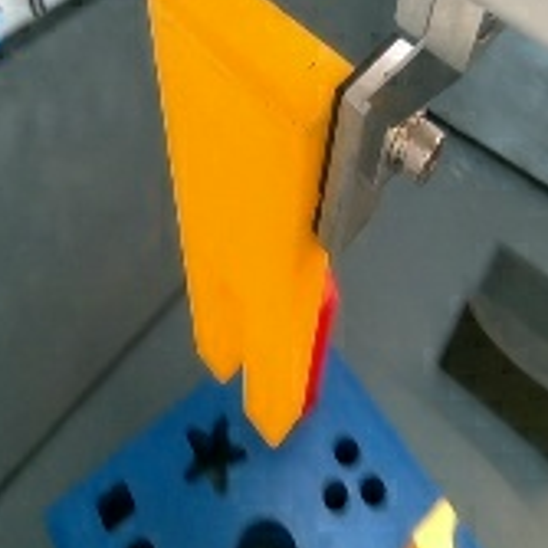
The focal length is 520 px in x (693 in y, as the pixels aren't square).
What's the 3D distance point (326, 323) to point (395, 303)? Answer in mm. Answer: 196 mm
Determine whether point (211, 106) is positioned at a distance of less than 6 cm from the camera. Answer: no
